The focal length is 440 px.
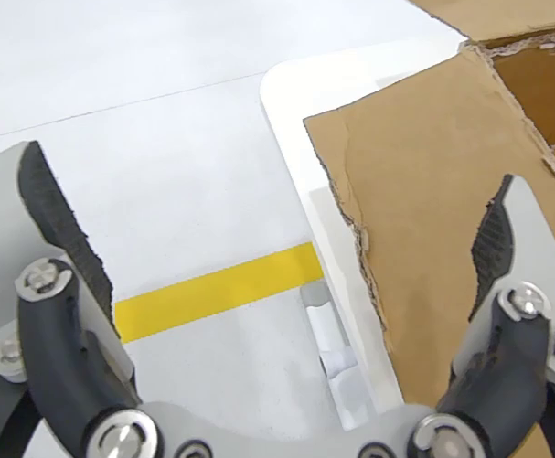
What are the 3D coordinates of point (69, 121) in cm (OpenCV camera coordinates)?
(-61.4, -31.3, 125.2)

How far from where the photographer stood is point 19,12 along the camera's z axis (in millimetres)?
1451

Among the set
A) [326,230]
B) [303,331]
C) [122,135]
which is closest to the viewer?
[326,230]

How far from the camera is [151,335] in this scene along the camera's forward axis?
1.001m

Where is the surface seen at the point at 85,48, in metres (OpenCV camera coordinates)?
(-0.643, -0.594, 1.383)

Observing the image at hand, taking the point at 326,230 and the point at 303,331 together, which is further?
the point at 303,331

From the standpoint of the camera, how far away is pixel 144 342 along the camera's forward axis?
3.263ft

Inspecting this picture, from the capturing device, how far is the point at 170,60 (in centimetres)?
136.9

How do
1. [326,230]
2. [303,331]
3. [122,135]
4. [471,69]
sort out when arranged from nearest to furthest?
1. [471,69]
2. [326,230]
3. [303,331]
4. [122,135]

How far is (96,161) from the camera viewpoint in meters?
1.193

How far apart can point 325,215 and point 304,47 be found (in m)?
1.184

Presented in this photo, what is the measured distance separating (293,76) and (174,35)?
1.148m

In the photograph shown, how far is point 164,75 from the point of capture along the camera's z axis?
1.339m

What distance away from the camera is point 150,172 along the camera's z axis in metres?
1.183

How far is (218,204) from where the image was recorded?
1.149m

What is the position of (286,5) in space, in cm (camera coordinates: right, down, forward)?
(3.4, -81.0, 150.1)

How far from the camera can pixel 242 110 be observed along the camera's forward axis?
1288 millimetres

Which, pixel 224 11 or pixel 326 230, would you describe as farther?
pixel 224 11

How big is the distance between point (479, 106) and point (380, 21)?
4.628ft

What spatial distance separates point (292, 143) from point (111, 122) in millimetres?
1000

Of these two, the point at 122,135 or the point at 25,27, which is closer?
the point at 122,135

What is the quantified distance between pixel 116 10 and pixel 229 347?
122.8 centimetres

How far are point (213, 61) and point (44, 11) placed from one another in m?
0.676
